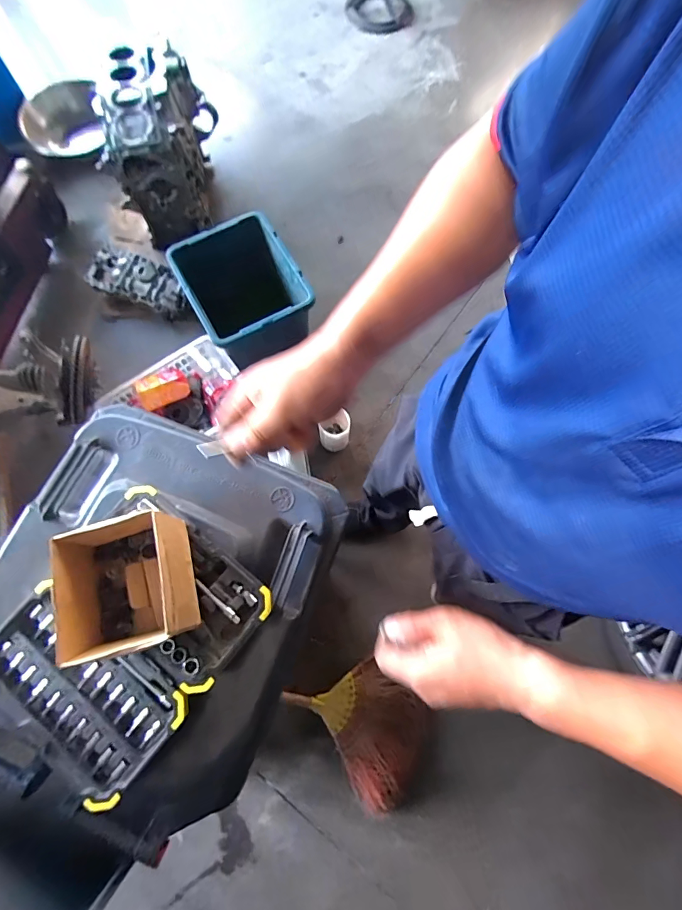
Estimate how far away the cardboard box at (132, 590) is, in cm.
49.1
